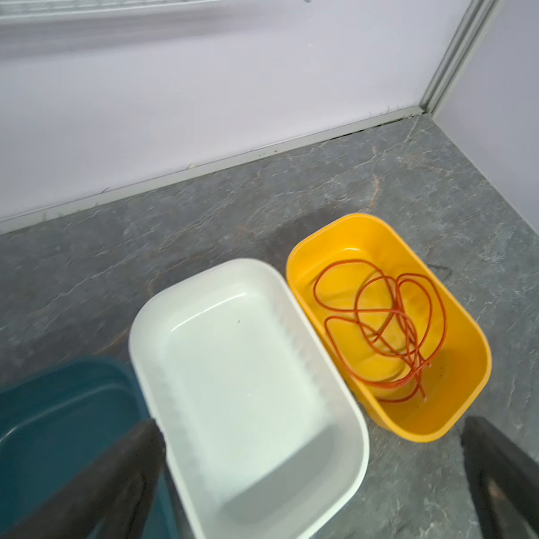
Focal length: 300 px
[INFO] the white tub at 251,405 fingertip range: 0.267 m
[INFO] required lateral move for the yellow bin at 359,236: Right
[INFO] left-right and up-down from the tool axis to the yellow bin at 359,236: 0.081 m right, 0.072 m down
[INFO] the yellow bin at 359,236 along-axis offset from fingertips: 0.342 m
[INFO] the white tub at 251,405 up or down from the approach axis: Down
